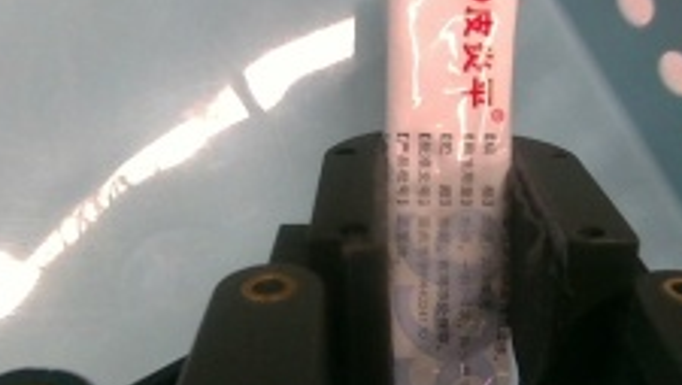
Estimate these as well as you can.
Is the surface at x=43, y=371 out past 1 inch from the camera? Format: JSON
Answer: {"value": true}
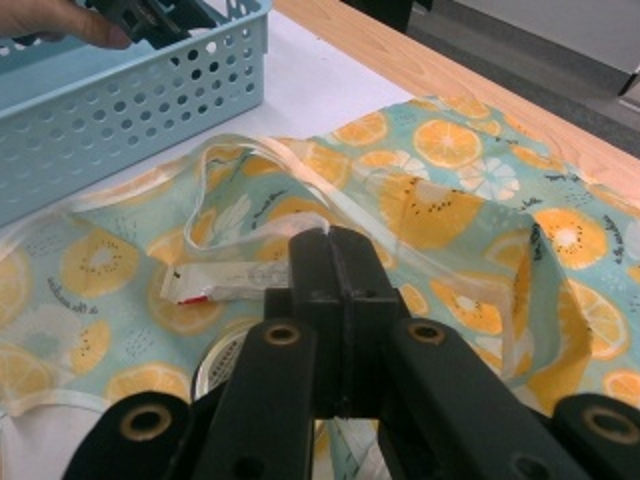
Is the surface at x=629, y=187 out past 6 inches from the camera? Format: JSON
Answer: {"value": true}
